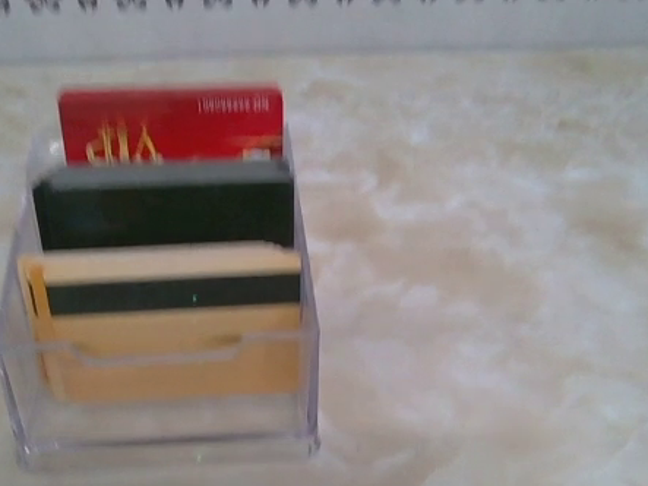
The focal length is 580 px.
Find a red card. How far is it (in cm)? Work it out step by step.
Location: (136, 125)
Endpoints: (62, 126), (283, 122)
Span in the image = √((283 - 62)² + (126 - 122)²) = 221 px
Physical span ≈ 8.6 cm
Distance = focal length × physical span / span in the image = 580 × 8.6 / 221 = 22.6 cm
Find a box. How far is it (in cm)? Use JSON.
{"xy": [233, 415], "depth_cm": 21.6}
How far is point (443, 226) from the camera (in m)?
0.291
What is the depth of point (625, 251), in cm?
27.8
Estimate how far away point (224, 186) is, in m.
0.198
